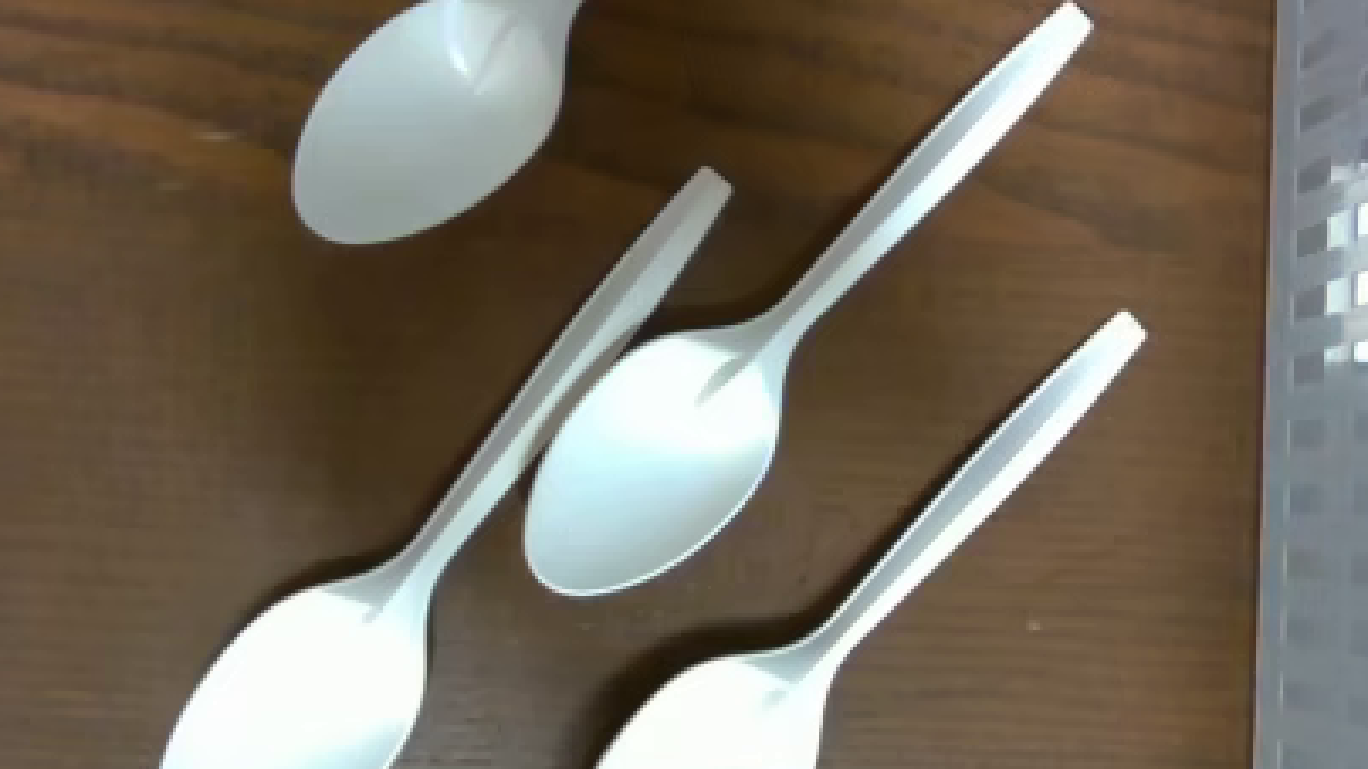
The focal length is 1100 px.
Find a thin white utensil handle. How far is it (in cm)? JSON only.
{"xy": [1000, 465], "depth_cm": 23.2}
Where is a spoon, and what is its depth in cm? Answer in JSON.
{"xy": [661, 452], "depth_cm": 21.2}
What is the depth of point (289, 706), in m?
0.202
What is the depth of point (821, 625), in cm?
22.6
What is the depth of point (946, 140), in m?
0.232
